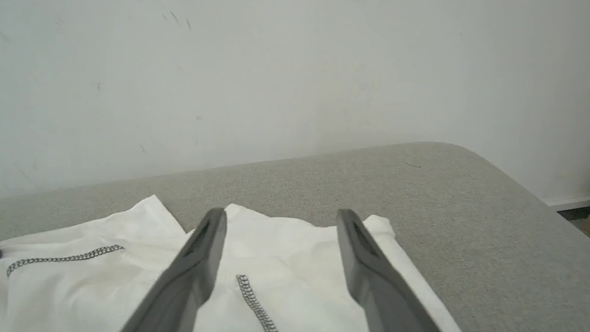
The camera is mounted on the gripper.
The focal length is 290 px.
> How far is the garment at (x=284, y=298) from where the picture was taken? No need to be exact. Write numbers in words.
Two hundred twenty-one millimetres.
